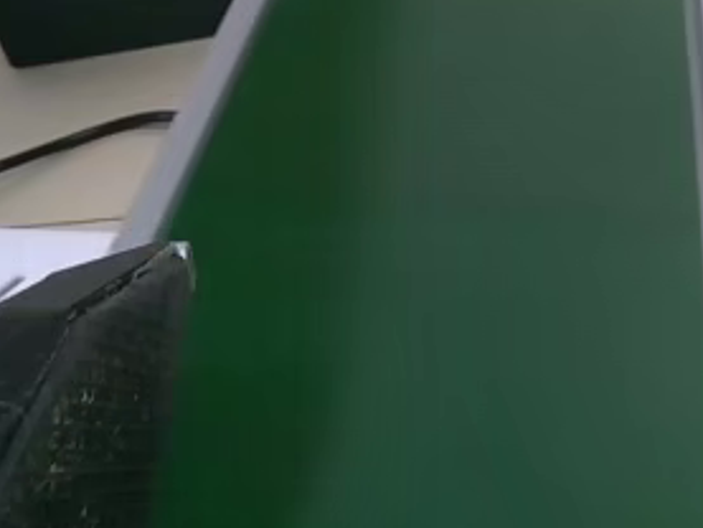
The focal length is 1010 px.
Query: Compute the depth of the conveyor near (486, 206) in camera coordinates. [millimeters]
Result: 158 mm
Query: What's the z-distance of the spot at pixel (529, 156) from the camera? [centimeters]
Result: 16.4 cm
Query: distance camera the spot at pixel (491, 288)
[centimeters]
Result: 14.6 cm
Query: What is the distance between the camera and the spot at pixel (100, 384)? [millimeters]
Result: 80 mm
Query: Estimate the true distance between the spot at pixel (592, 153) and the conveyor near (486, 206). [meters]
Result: 0.021 m
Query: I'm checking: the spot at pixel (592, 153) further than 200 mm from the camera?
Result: no
